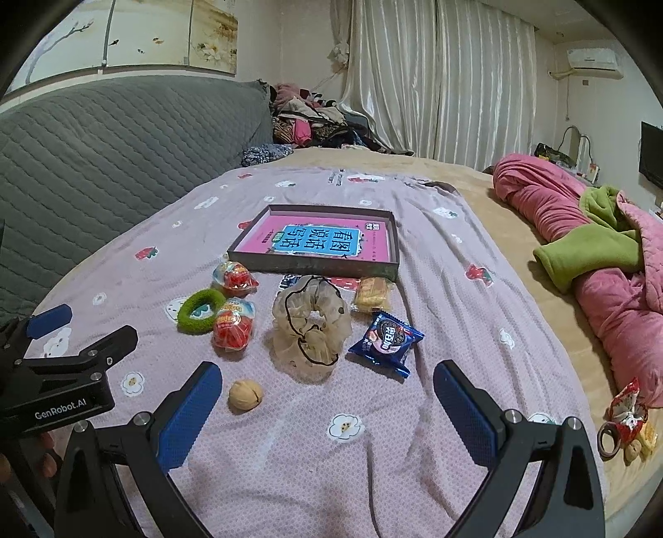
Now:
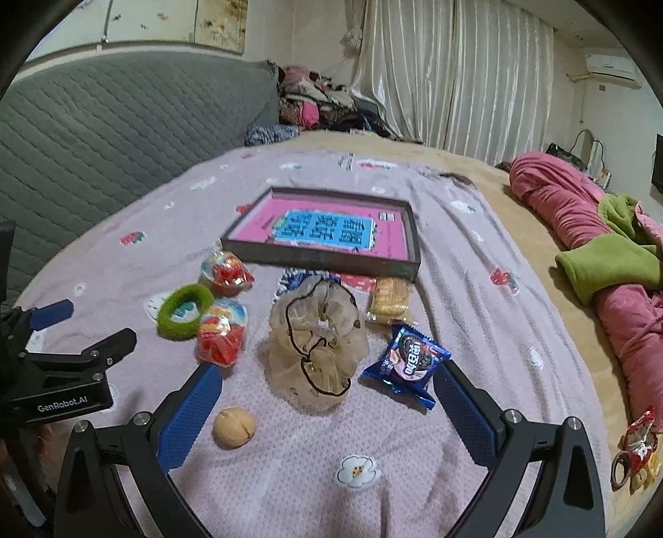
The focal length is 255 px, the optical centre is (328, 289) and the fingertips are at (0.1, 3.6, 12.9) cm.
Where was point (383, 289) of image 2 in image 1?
[365, 285]
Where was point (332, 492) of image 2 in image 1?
[326, 444]
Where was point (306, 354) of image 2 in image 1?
[302, 335]
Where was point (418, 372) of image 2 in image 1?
[393, 347]
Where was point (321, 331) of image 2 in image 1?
[314, 320]
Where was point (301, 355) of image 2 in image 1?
[298, 335]
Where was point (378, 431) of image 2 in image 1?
[363, 395]
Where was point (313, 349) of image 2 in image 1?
[308, 331]
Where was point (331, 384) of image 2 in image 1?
[322, 357]
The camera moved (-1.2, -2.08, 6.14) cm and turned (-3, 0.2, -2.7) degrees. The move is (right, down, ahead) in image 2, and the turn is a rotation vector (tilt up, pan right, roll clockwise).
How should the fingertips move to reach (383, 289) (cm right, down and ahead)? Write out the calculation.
Match in image 1: (365, 285)
Lens distortion: small
Corrected for the turn = (365, 285) rotated by (3, -0.2, 2.7) degrees = (365, 273)
Parallax in x = 365 - 383 = -18 px
Pixels from centre = 365 - 328 = 37 px
Depth = (focal length * move right - pixels from centre * move ahead) / parallax = (255 * (-1.2) - 37 * 6.14) / (-18) = (-306 - 227.18) / (-18) = -533.18 / (-18) = 29.6 cm
Right of the camera = (x - centre x) * depth / focal length = (383 - 328) * 29.6 / 255 = 6.4 cm
Down from the camera = (y - centre y) * depth / focal length = (289 - 289) * 29.6 / 255 = 0.0 cm
Offset = (right, down, depth) - fingertips = (6.4, 0.0, 29.6) - (0.1, 3.6, 12.9) = (6.3, -3.6, 16.7) cm
Between the fingers? no
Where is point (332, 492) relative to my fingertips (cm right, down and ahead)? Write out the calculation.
Match in image 1: (326, 444)
Lens distortion: too large to triangulate
Estimated depth: about 14.3 cm
Right of the camera: about 0.3 cm
Down from the camera: about 14.9 cm
Offset = (right, down, depth) - fingertips = (0.3, 14.9, 14.3) - (0.1, 3.6, 12.9) = (0.2, 11.3, 1.4) cm
Between the fingers? no
